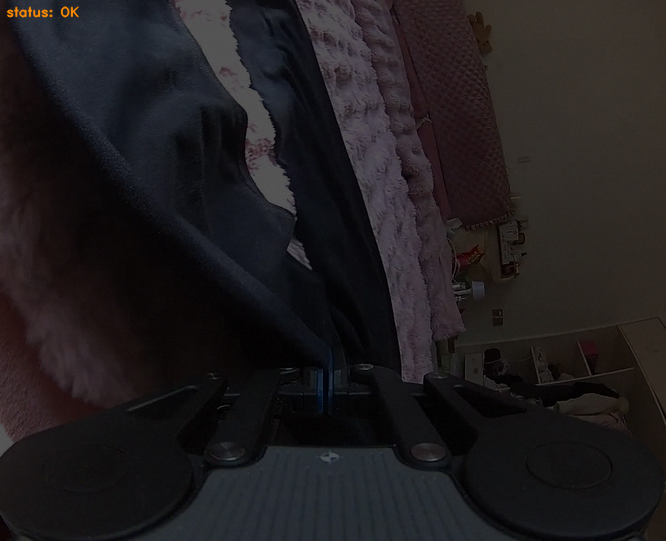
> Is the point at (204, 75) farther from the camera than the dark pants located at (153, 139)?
yes
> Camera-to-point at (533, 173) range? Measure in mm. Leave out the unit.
2009
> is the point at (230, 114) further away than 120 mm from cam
yes
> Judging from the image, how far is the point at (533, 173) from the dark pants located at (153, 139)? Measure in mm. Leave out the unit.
2443
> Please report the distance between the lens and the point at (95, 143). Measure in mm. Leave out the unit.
100
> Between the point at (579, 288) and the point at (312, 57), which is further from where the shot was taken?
point at (579, 288)
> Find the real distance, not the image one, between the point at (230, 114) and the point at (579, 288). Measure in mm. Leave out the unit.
2781
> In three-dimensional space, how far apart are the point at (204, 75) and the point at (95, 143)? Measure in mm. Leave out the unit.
135
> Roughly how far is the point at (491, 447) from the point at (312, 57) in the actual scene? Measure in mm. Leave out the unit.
467
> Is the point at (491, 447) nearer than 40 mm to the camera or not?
no
